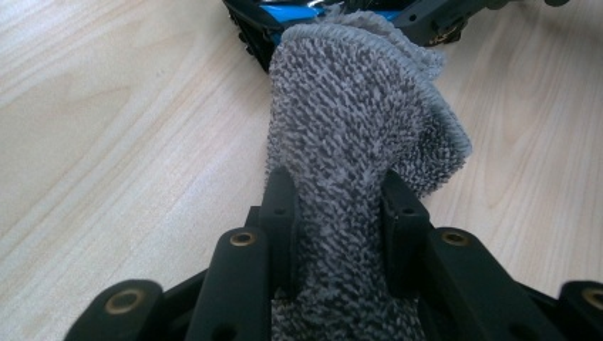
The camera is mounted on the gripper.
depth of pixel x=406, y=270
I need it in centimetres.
7.4 cm.
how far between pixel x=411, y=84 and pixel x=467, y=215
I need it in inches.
3.7 in.
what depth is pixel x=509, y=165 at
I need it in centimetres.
16.8 cm.
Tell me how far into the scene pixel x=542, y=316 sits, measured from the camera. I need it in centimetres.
4.8 cm.
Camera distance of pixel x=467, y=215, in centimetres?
15.0 cm.
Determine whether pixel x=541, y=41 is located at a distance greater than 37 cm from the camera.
No.
